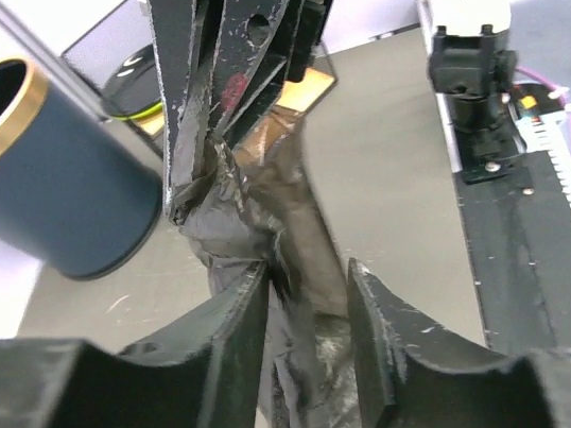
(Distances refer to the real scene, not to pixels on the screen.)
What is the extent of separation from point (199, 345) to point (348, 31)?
0.81 metres

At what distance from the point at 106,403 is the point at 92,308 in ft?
2.23

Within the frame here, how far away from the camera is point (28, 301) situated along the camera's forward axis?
0.72 metres

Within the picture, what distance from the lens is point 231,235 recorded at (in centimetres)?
15.0

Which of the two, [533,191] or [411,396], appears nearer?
[411,396]

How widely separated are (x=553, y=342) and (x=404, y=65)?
46.3 centimetres

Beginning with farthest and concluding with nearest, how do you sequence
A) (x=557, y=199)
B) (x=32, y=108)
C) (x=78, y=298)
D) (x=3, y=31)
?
(x=3, y=31) → (x=78, y=298) → (x=32, y=108) → (x=557, y=199)

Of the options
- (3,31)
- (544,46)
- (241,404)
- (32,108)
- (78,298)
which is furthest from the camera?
(3,31)

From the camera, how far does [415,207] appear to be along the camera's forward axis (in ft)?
1.70

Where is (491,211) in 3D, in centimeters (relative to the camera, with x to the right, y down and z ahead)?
(24.1, -0.2, 47.3)

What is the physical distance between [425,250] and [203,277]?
12.08 inches

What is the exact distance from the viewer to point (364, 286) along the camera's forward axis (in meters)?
0.12

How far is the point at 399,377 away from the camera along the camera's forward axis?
0.07 meters

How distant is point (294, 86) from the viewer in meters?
0.72

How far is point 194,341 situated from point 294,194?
0.292 feet

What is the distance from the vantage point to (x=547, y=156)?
1.571 ft

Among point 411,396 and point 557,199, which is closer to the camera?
point 411,396

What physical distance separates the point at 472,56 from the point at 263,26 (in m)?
0.37

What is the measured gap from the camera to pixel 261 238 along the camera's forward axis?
5.87 inches

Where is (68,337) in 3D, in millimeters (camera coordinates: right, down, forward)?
(-329, 187, 637)

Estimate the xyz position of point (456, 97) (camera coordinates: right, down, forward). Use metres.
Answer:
(0.206, -0.140, 0.489)

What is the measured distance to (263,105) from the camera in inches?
7.18

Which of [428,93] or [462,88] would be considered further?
[428,93]
